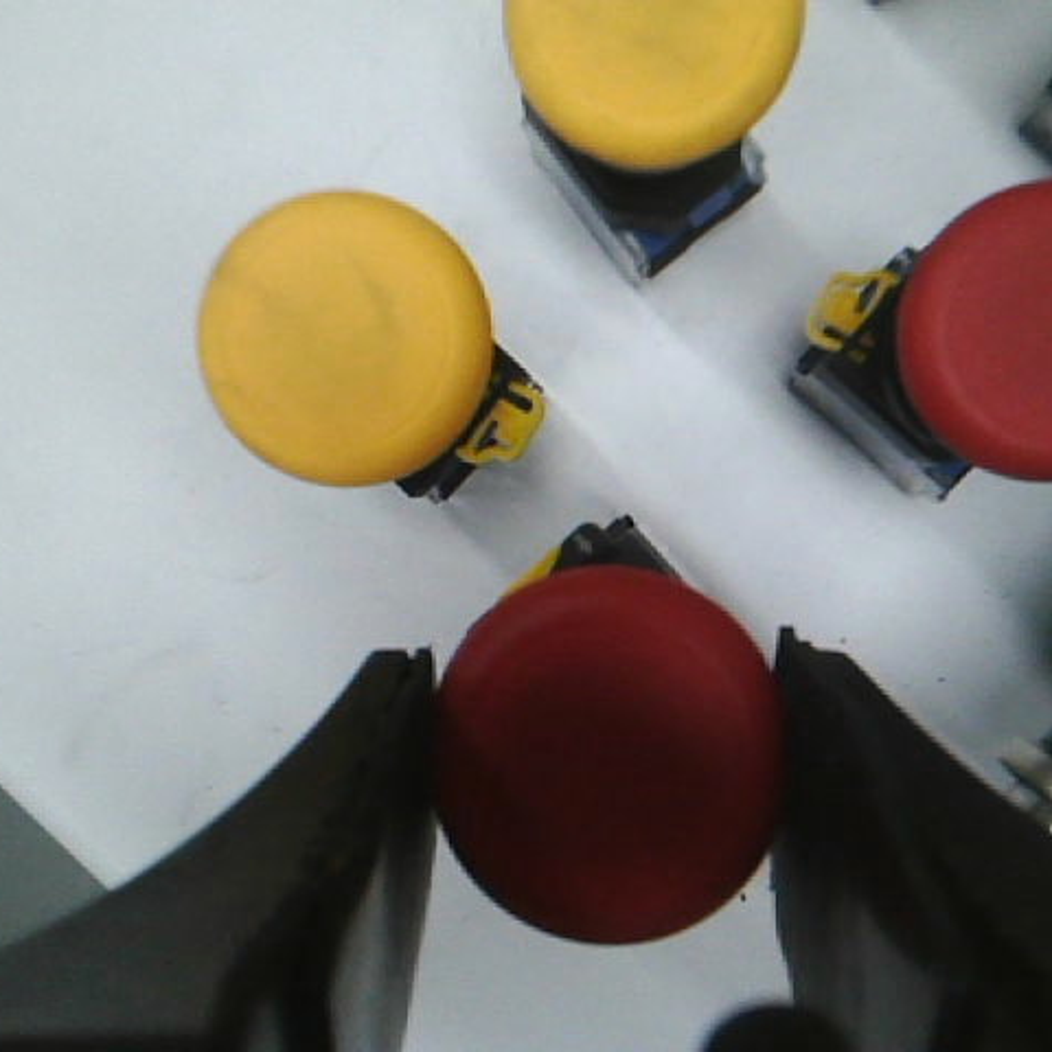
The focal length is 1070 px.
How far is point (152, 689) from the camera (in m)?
0.213
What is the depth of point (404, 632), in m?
0.214
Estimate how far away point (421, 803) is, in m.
0.112
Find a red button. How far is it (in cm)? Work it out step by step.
Pixel: (612, 757)
Opposite edges: (476, 621), (742, 888)
Size in pixels = sqrt((742 - 476)^2 + (888 - 621)^2) = 377 px
Physical size ≈ 3.9 cm
Depth = focal length * physical size / size in pixels = 1070 * 3.9 / 377 = 11.1 cm
